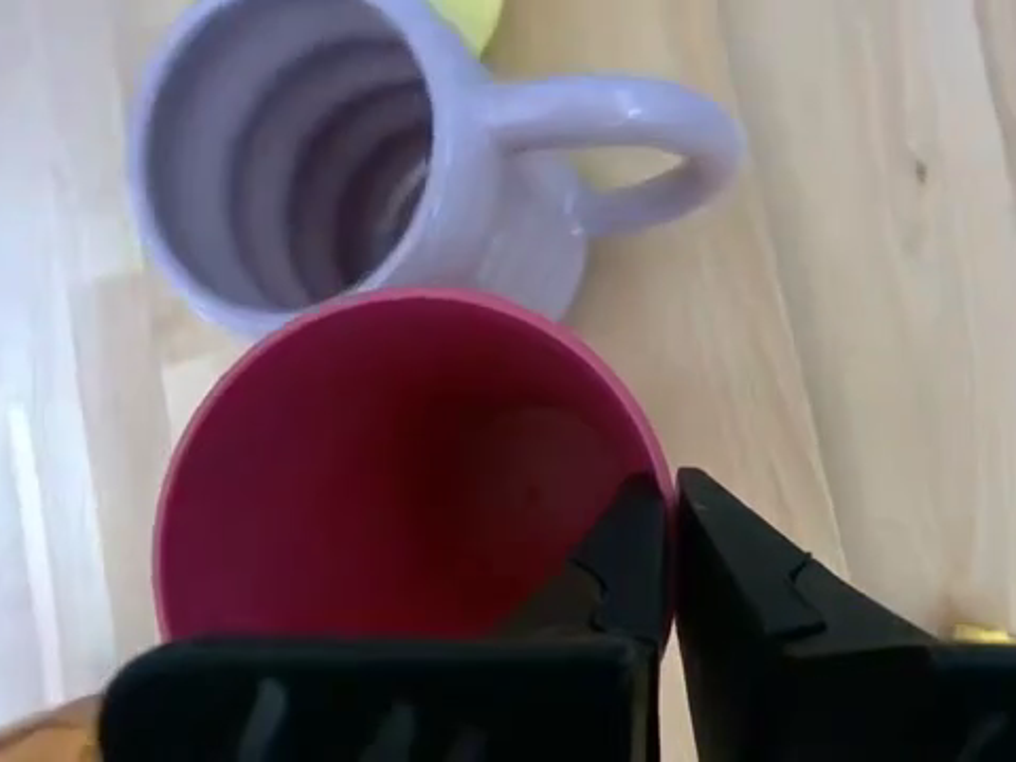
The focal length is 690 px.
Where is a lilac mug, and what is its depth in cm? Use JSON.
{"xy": [282, 161], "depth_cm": 18.5}
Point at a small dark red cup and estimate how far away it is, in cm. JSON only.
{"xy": [413, 369], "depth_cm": 13.0}
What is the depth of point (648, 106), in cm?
15.5
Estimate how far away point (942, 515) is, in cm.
25.7
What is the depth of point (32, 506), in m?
0.34
